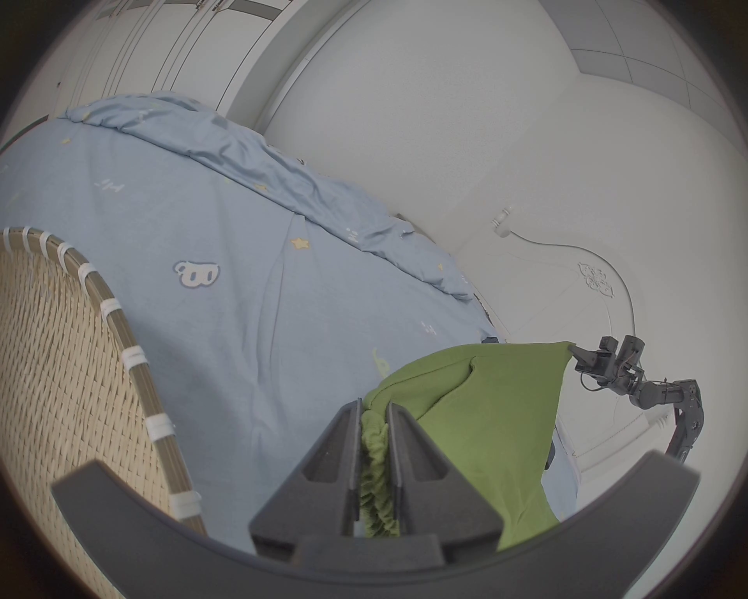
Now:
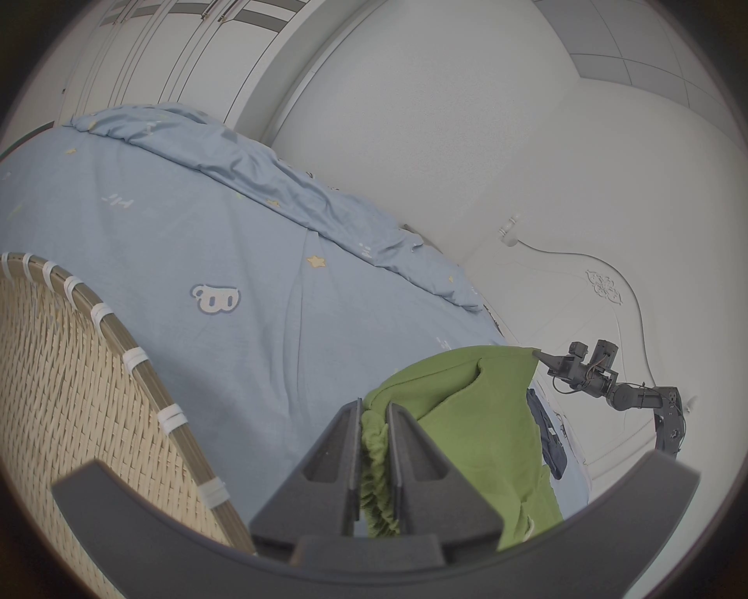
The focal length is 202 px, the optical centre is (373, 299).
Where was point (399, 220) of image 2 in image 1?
[390, 208]
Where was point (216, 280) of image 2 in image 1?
[198, 257]
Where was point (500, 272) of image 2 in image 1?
[492, 262]
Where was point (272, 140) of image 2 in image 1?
[265, 128]
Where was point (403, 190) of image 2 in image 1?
[397, 179]
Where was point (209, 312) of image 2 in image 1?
[190, 286]
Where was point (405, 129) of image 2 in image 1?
[400, 117]
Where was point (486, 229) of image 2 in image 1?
[479, 219]
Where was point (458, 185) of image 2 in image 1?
[453, 175]
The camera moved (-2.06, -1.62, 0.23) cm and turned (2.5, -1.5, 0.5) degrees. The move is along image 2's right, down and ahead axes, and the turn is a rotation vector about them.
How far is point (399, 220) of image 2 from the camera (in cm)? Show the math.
Match in image 1: (390, 208)
Lens distortion: small
With the camera's turn undone = (390, 208) rotated by (-2.5, 1.5, -0.5) degrees = (394, 218)
Shift in x = 394 - 399 = -5 px, too small to triangulate
Depth ≈ 153.3 cm
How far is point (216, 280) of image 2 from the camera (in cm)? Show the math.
Match in image 1: (198, 257)
Lens distortion: too large to triangulate
Depth ≈ 17.8 cm
